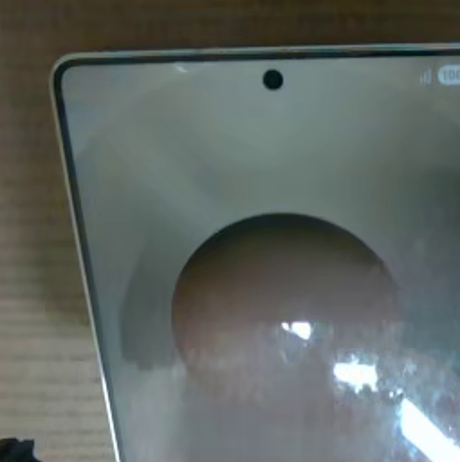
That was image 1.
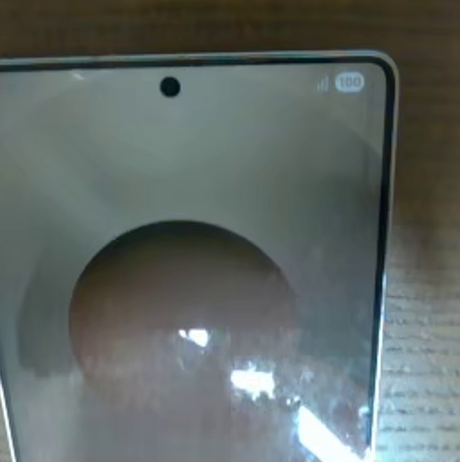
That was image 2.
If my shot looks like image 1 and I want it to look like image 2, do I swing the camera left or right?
right
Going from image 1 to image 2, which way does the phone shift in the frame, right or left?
left
